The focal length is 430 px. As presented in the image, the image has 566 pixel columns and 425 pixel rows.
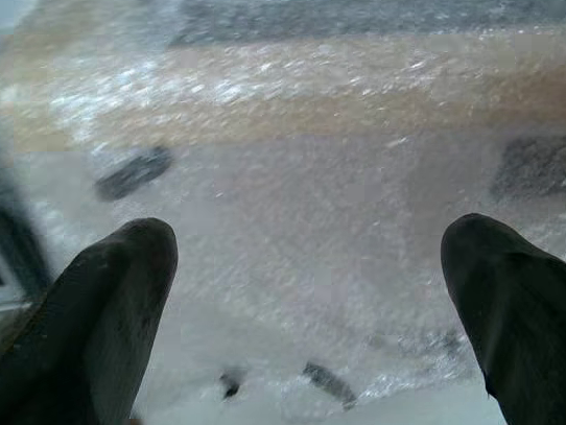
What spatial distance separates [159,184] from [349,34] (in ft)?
0.471

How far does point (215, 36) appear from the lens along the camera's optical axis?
0.240 metres

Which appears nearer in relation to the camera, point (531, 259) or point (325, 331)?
point (531, 259)

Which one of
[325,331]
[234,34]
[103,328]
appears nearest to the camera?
[103,328]

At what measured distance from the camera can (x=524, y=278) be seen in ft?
0.233

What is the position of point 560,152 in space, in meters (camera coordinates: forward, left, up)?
(0.275, -0.180, 0.039)

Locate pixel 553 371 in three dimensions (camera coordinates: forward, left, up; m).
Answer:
(0.063, -0.041, -0.024)

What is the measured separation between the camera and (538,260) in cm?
7.4

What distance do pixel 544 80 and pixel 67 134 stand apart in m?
0.287

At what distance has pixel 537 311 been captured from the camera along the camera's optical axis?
2.62 inches

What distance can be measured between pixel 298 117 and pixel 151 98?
8.5cm

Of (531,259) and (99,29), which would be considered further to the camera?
(99,29)

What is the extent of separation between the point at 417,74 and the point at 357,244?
0.114 m

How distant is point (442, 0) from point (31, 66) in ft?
0.799

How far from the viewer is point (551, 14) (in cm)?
25.2

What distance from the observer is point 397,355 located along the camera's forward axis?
1.125 ft

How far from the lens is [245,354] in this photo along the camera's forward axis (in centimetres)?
34.3

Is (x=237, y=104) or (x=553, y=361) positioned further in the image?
(x=237, y=104)

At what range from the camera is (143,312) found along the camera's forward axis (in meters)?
0.080

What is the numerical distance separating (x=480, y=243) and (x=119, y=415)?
0.075 metres

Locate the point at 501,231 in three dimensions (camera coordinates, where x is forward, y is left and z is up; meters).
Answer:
(0.088, -0.045, -0.004)

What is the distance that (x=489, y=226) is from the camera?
9.2 cm

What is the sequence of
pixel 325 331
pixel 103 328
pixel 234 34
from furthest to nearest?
pixel 325 331
pixel 234 34
pixel 103 328
